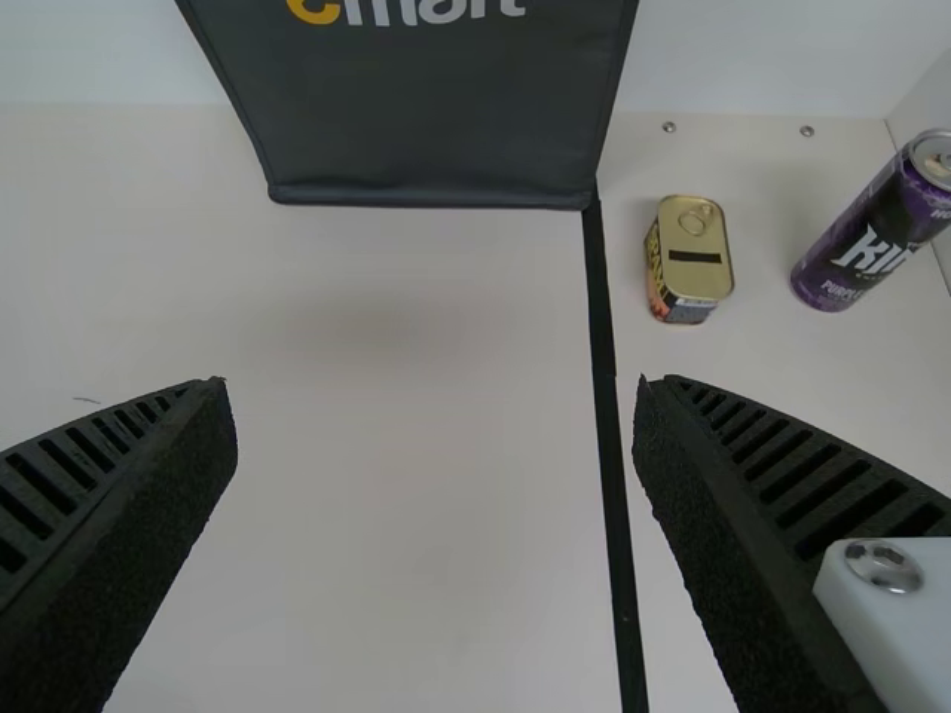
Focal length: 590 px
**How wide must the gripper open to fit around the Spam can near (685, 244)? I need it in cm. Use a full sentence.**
The real-world width of the Spam can near (685, 244) is close to 6.4 cm.

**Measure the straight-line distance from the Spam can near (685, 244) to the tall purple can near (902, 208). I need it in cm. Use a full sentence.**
The actual distance between the Spam can near (685, 244) and the tall purple can near (902, 208) is close to 14.5 cm.

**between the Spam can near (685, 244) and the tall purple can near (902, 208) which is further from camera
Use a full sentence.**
Of the two, the Spam can near (685, 244) and the tall purple can near (902, 208), the farther is the Spam can.

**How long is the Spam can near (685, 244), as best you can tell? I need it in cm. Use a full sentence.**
The physical length of the Spam can near (685, 244) comes to roughly 10.9 cm.

